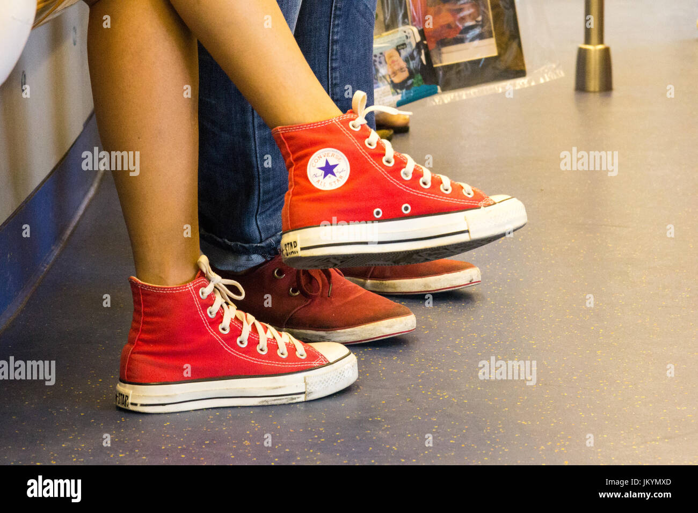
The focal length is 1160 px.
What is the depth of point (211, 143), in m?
1.441
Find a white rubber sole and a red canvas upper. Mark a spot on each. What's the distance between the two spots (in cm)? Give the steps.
White rubber sole: at (402, 237), depth ≈ 125.7 cm
Red canvas upper: at (358, 181), depth ≈ 126.3 cm
Gap across the image ≈ 7.8 cm
Depth gap = 126.3 - 125.7 = 0.6 cm
Total distance = √(gap across the image² + depth gap²) = √(7.8² + 0.6²) = 7.8 cm
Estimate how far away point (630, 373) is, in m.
1.318
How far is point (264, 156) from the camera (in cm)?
143.9
